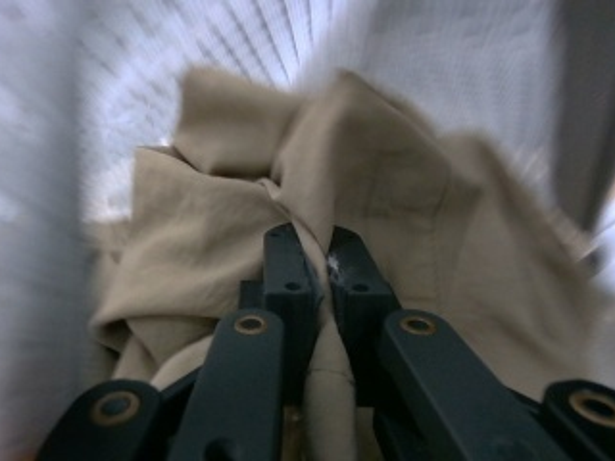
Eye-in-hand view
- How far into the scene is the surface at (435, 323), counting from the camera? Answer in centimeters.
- Approximately 7.4 cm
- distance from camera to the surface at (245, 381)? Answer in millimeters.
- Approximately 58 mm
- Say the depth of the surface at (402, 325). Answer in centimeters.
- Approximately 7.2 cm
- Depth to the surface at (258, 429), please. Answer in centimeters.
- Approximately 5.1 cm
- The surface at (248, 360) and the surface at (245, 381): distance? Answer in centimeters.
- Approximately 0.4 cm
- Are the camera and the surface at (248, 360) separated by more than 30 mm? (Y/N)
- Y
